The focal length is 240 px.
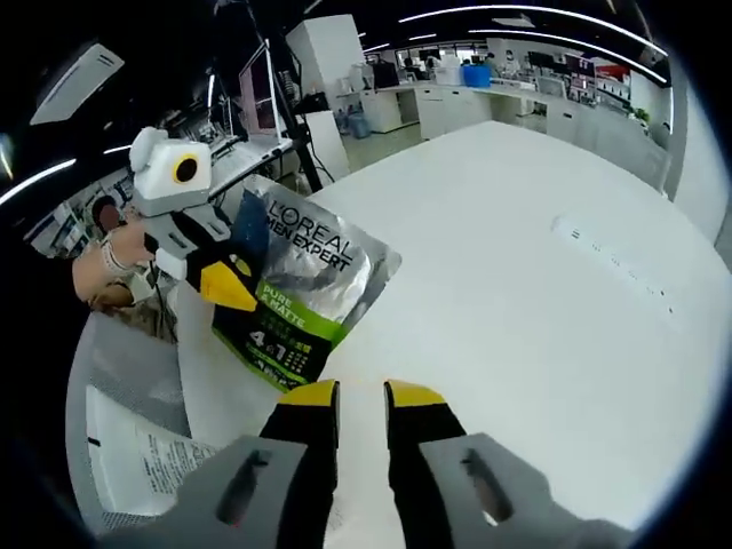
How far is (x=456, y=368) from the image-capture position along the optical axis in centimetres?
19.8

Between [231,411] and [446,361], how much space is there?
24.0 cm

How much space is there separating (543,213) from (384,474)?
1.362 ft

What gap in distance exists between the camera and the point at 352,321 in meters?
0.155

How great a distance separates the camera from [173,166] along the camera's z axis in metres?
0.138

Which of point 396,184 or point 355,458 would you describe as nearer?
point 355,458

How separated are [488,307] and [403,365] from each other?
0.111 meters

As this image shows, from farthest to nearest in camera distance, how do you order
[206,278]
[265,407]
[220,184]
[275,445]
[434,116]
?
1. [434,116]
2. [220,184]
3. [265,407]
4. [206,278]
5. [275,445]

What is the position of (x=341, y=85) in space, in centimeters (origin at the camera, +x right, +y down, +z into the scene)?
(-37.7, -312.6, 310.0)

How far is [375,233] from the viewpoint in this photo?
0.361m

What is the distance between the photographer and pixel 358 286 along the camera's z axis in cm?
14.8

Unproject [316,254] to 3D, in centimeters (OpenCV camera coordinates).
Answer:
(-3.0, -1.2, 14.7)

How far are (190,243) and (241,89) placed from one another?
692mm

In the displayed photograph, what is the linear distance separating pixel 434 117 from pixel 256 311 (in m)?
2.890

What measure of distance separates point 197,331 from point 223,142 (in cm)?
127.3

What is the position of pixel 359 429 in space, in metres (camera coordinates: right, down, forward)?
(-0.004, 0.137, 0.180)

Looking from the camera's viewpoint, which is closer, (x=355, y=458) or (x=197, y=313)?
(x=355, y=458)

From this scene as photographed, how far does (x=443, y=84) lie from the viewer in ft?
6.347

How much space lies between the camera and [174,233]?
0.156 m

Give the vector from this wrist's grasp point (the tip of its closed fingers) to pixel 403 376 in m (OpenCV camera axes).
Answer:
(0.025, 0.040, 0.078)

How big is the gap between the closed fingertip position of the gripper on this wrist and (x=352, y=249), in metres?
0.073

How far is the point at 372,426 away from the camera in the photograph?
0.180m

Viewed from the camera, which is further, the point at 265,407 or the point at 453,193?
the point at 453,193

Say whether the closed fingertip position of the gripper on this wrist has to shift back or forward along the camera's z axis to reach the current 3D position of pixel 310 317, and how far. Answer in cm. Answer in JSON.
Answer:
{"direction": "forward", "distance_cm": 3.0}

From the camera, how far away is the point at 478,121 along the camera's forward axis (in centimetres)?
185.7

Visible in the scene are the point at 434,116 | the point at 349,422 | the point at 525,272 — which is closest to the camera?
the point at 349,422

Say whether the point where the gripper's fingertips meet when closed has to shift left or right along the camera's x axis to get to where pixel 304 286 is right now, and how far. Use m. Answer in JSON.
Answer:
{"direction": "left", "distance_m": 0.050}
